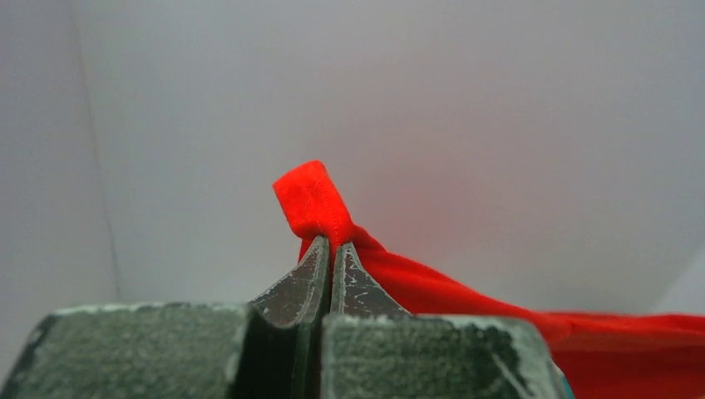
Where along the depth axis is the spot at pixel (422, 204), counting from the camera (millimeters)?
Roughly 672 millimeters from the viewpoint.

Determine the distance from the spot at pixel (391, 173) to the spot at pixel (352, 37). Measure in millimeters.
Looks like 232 millimeters.

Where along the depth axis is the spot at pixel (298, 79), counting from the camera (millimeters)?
That's 553 millimeters.

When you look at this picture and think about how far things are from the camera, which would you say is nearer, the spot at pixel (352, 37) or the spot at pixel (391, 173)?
The spot at pixel (352, 37), I think.

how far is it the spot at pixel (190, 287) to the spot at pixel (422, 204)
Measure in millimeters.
About 494 millimeters apart.

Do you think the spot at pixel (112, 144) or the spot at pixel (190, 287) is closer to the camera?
The spot at pixel (112, 144) is nearer.

